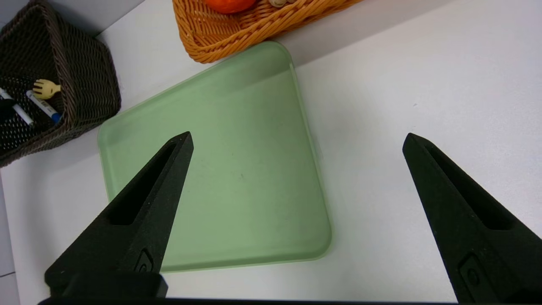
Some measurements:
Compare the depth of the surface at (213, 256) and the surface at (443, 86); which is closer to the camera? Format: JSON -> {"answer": "surface at (443, 86)"}
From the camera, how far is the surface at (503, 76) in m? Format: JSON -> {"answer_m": 0.247}
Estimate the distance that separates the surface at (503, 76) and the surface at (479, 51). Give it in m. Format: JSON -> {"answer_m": 0.032}
